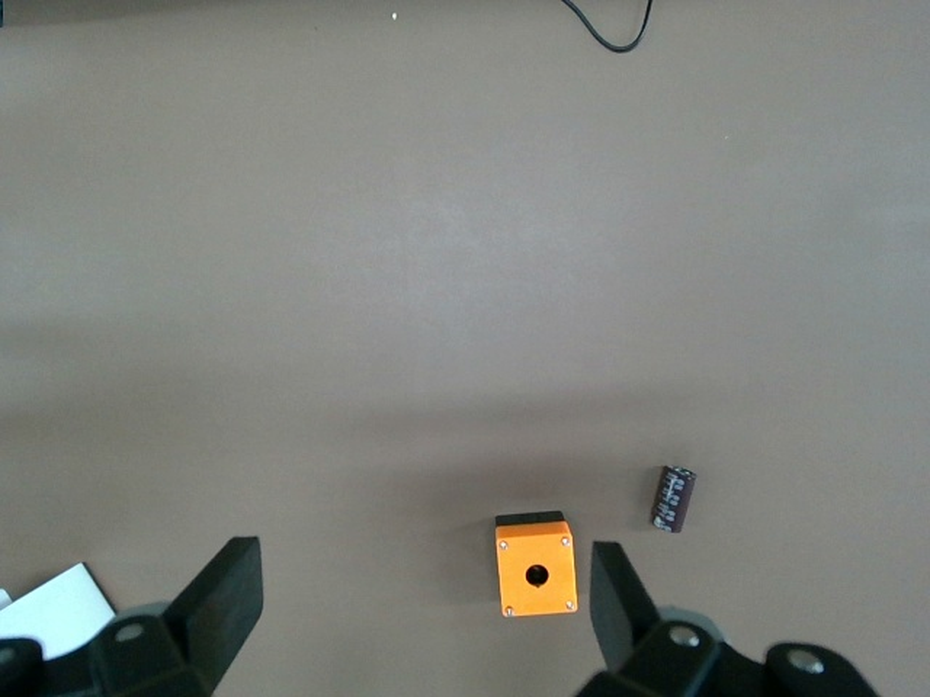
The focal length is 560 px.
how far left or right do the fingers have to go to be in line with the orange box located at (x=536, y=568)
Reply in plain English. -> 3.2 inches to the right or so.
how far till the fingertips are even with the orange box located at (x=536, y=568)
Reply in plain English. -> Close to 14.1 inches.
